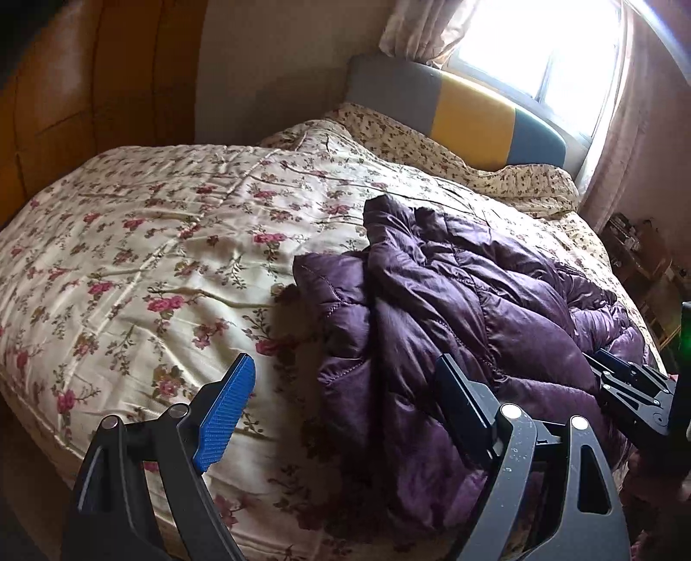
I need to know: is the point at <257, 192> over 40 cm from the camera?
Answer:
No
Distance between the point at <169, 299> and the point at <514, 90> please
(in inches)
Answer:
Around 67.6 in
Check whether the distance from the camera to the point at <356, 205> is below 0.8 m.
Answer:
Yes
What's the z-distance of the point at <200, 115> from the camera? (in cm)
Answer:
Around 120.7 cm
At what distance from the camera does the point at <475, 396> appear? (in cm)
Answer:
Around 7.9 cm
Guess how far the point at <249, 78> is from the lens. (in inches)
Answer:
Around 41.7 in
